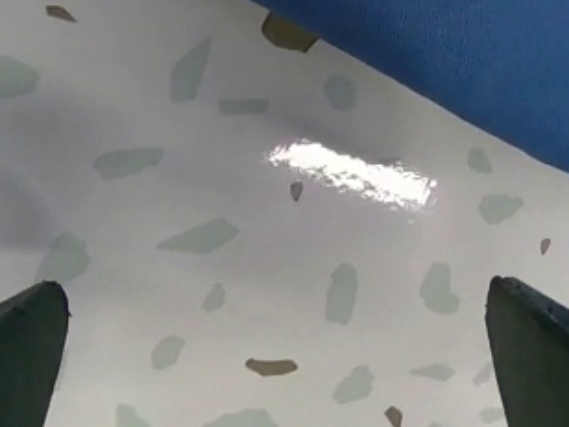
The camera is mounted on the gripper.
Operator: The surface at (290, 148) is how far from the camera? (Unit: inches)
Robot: 6.4 inches
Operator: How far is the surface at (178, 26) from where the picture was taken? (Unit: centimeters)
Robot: 14.4 centimeters
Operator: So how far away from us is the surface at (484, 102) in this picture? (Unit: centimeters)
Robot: 16.0 centimeters
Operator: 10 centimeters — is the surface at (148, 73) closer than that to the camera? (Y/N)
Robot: N
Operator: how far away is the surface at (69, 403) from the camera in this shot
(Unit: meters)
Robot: 0.189 meters
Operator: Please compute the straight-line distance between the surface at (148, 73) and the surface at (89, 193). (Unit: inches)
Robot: 1.2 inches
